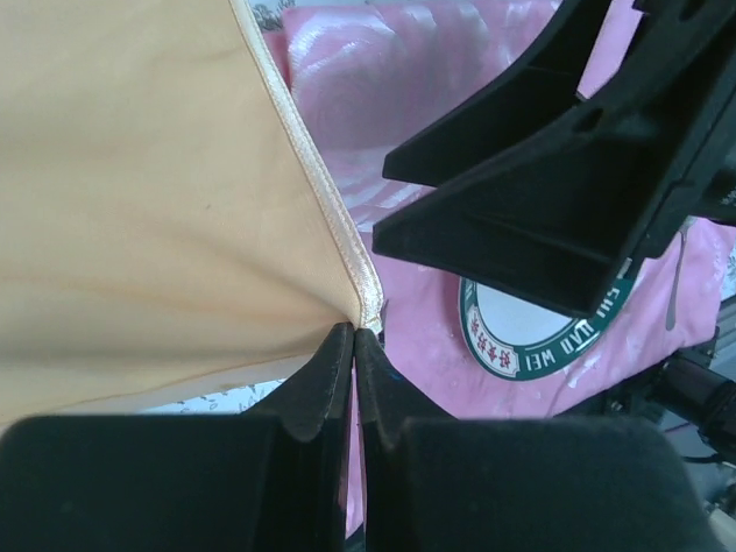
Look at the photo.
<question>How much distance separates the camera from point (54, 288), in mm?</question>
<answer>197</answer>
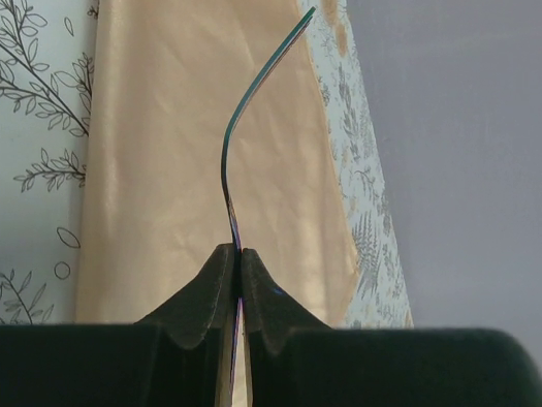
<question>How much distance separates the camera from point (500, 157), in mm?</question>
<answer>484</answer>
